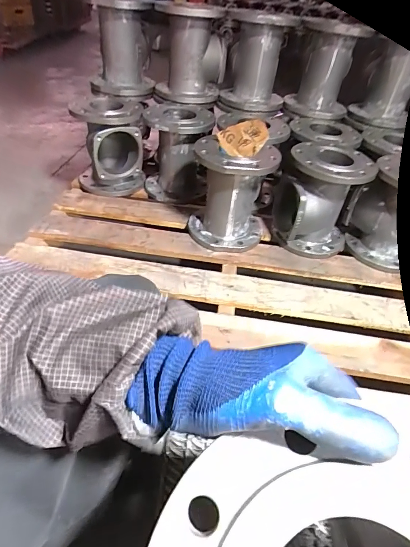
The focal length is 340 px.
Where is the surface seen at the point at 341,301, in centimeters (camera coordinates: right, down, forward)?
(32.9, 6.7, 82.3)

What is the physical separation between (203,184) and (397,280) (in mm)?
667

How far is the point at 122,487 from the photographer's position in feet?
2.057

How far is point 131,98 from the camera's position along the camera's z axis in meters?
1.078

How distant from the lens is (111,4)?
885mm

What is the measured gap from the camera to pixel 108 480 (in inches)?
11.89

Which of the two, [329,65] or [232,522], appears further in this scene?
[329,65]

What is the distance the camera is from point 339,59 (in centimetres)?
100.4

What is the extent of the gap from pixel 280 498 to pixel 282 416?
0.049m

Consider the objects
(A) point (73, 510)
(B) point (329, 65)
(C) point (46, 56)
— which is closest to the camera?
(A) point (73, 510)

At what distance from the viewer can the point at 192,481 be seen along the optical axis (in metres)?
0.190

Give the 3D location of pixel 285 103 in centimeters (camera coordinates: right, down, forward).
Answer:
(25.2, -53.3, 107.0)

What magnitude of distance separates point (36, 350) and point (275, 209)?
0.914 meters

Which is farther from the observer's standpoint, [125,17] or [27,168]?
[27,168]

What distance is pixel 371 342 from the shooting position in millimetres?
721

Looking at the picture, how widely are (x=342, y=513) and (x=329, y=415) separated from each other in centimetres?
5.3

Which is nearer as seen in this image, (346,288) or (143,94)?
(346,288)

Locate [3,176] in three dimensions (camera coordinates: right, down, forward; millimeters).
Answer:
(-806, -389, 1366)

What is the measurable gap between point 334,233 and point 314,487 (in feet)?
2.902

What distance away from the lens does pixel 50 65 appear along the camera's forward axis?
2369 mm

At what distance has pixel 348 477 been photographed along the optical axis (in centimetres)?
18.4

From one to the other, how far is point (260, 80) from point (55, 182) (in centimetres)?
84.6

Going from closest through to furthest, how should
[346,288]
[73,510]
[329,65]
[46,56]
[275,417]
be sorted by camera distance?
[275,417]
[73,510]
[346,288]
[329,65]
[46,56]
